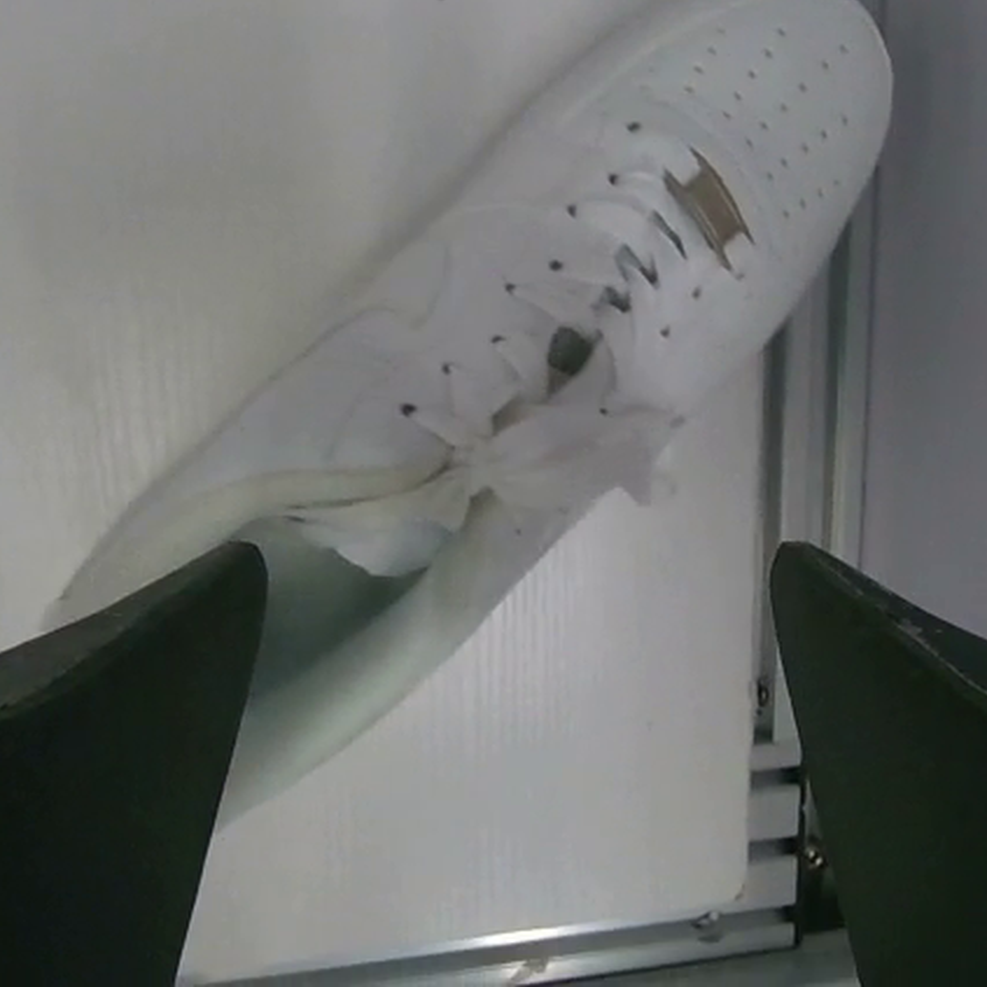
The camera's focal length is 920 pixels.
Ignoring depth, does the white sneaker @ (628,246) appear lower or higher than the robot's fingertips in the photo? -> The white sneaker @ (628,246) is higher in the photo.
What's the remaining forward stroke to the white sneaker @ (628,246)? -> 98 mm more.
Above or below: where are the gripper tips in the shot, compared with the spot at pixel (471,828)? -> In the shot, the gripper tips are above the spot at pixel (471,828).
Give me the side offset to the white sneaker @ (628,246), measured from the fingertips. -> About 26 mm right, I think.
